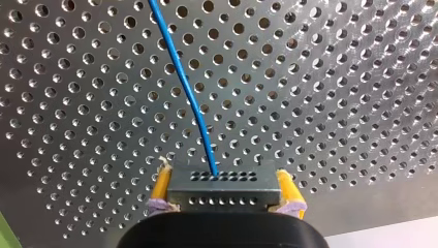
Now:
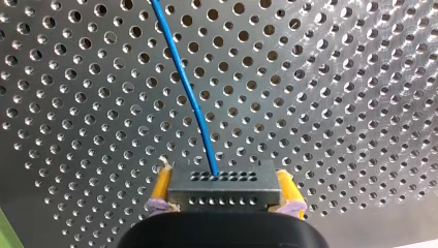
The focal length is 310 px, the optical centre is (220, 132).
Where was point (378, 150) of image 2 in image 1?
[369, 144]
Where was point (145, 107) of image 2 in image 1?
[139, 99]
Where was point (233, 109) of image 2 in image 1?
[228, 101]
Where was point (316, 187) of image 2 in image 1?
[308, 179]
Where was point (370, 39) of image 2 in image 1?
[364, 35]
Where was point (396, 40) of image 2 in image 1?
[389, 36]
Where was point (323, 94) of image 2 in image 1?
[317, 88]
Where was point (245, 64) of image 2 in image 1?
[240, 57]
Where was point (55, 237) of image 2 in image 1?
[48, 227]
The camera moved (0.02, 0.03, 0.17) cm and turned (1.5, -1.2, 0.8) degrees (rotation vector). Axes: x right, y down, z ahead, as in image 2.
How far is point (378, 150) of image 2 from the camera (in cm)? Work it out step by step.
Match in image 1: (369, 144)
Lens distortion: small
With the camera's turn undone = (369, 144) rotated by (-1.5, 1.2, -0.8) degrees = (377, 150)
Parallax in x = 377 - 378 = -1 px, too small to triangulate
Estimated depth ~ 27.2 cm
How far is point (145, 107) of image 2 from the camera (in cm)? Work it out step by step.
Match in image 1: (139, 99)
Lens distortion: small
With the camera's turn undone = (139, 99) rotated by (-1.5, 1.2, -0.8) degrees = (146, 108)
Parallax in x = 146 - 145 = 1 px, too small to triangulate
Estimated depth ~ 24.9 cm
